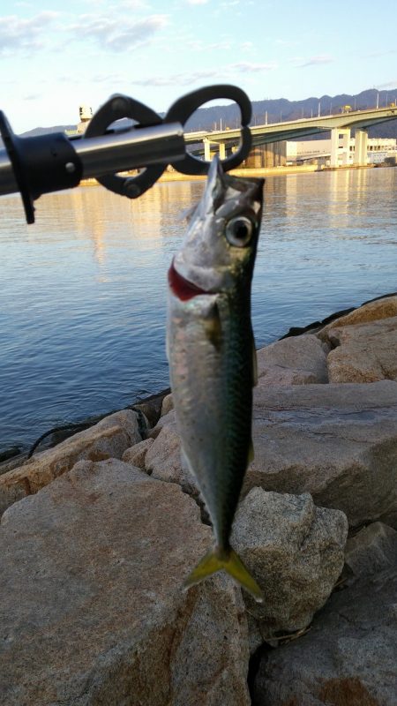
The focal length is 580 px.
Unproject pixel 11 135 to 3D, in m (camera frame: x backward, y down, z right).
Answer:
(-1.81, -0.68, -0.58)

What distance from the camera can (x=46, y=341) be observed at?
2036 centimetres

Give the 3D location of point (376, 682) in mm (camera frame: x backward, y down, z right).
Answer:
(-4391, 2505, 1352)

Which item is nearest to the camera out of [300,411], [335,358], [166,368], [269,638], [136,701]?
[136,701]

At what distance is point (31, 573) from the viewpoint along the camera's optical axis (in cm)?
499

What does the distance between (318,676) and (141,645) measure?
4.88ft

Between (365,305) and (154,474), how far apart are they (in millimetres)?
9049

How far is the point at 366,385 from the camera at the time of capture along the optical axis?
8453mm

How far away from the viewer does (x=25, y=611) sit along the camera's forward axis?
4.51 metres

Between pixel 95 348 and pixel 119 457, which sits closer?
pixel 119 457

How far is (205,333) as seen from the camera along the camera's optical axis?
81.4 inches

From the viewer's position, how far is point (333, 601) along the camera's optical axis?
18.7 ft

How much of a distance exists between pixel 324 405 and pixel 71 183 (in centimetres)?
625

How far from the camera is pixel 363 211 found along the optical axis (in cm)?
5459

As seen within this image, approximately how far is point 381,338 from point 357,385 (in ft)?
9.73

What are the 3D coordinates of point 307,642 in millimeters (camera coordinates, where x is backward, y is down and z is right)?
(-5137, 2578, 969)

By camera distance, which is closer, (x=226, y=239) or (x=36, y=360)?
(x=226, y=239)

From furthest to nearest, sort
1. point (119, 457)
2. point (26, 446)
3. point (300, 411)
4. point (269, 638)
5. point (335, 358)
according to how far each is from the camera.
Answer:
point (26, 446)
point (335, 358)
point (119, 457)
point (300, 411)
point (269, 638)

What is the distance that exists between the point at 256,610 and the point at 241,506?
0.94 m

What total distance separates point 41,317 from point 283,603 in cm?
1990

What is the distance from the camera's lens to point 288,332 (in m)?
19.4

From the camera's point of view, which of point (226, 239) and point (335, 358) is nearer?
point (226, 239)

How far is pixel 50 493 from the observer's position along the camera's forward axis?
245 inches
